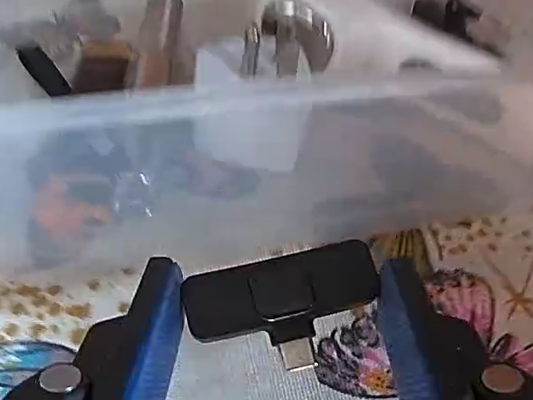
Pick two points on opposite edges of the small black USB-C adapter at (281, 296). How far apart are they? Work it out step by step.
Real size ~ 2.2 cm
Edges: (273, 257), (294, 356)
Size in the image = sqrt((294 - 273)**2 + (356 - 257)**2) = 101 px
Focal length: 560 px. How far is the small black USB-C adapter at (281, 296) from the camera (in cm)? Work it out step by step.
Depth = focal length * real size / size in the image = 560 * 2.2 / 101 = 12.2 cm
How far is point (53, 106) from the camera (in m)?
0.104
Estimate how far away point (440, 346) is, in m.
0.085
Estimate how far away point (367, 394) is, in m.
0.142
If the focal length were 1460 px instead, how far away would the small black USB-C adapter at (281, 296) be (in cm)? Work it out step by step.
Depth = focal length * real size / size in the image = 1460 * 2.2 / 101 = 31.8 cm
